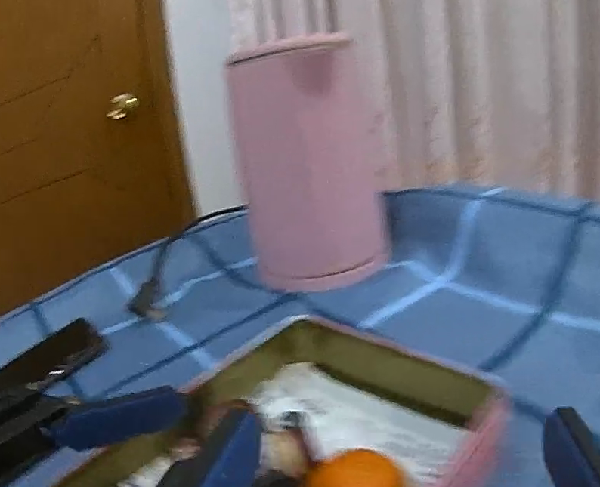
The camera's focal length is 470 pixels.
- pixel (32, 84) camera depth (inches): 36.5
- pixel (581, 13) distance from lens (inches): 40.5
- closest between pixel (415, 399) and pixel (443, 475): pixel (443, 475)
